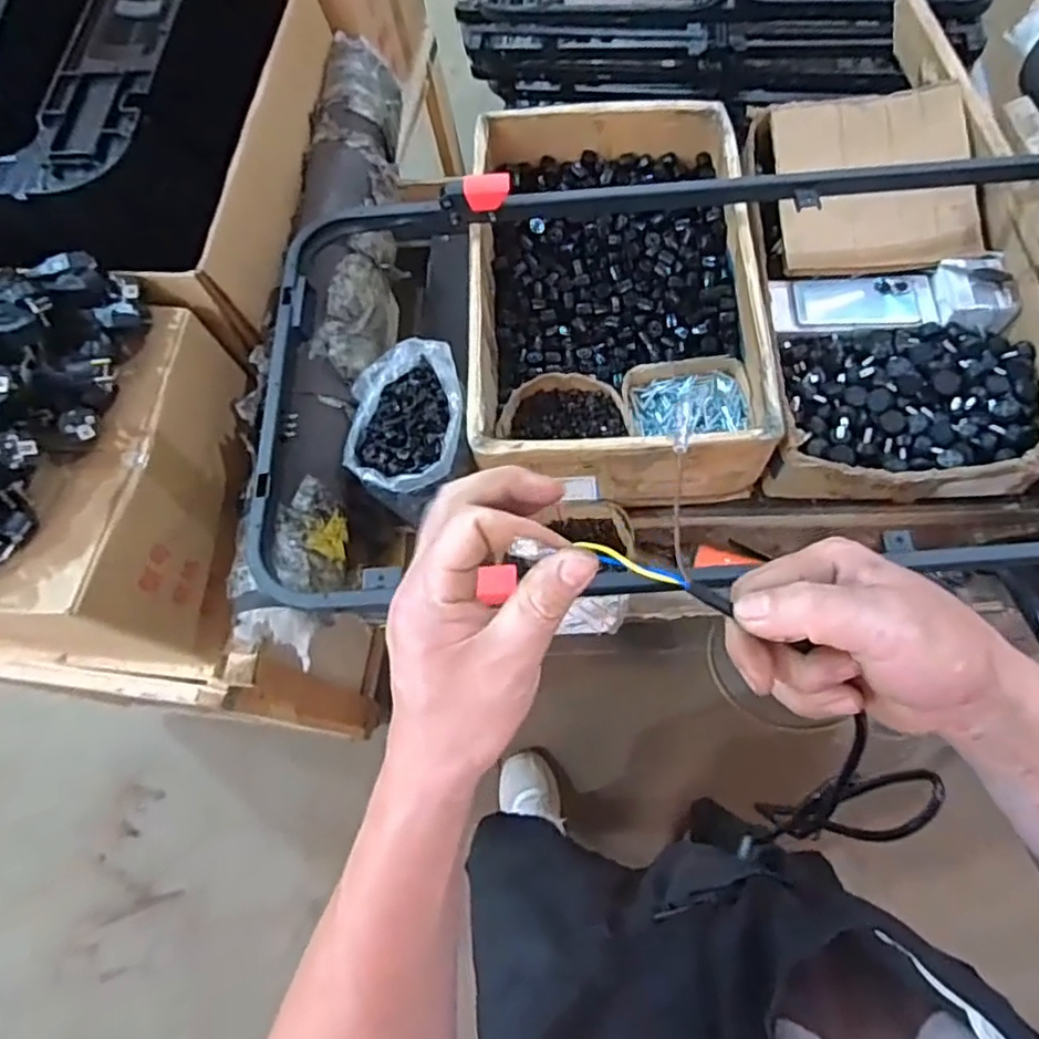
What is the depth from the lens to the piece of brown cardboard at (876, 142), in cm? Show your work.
Opposite edges: (778, 215), (974, 189)
True span across the view ≈ 27.2 cm
Apparent span = sqrt((974 - 778)^2 + (215 - 189)^2) = 198 px
Focal length ≈ 710 px
Depth = focal length * true span / apparent span = 710 * 27.2 / 198 = 97.5 cm
